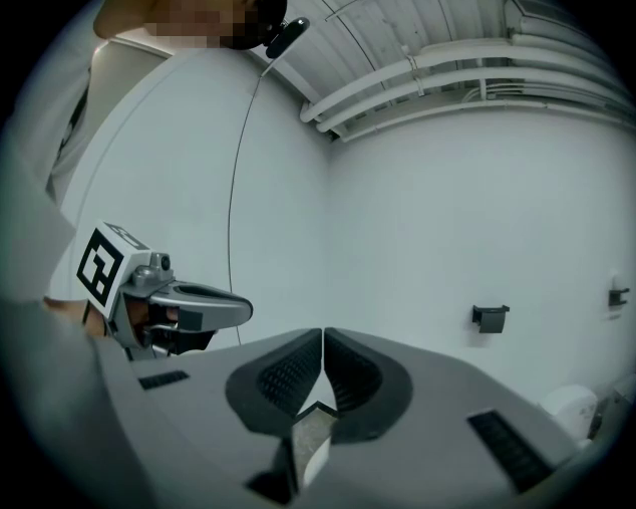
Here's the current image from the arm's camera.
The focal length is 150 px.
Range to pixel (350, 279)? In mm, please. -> Around 1068 mm
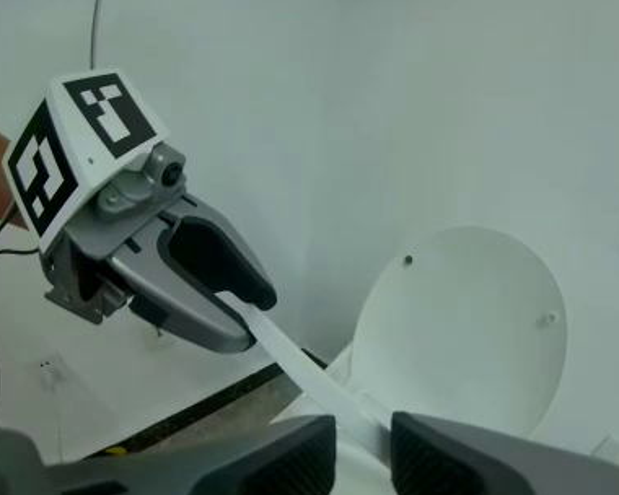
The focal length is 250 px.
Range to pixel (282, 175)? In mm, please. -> Around 850 mm
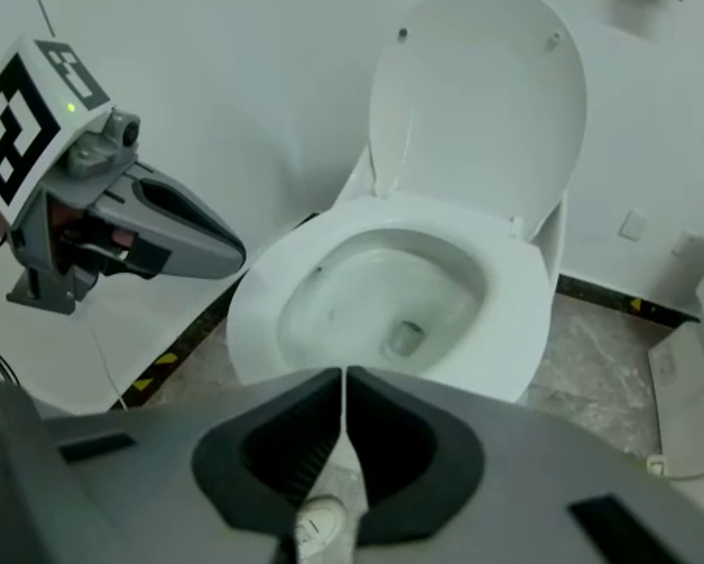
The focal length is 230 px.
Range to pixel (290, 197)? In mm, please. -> Around 959 mm
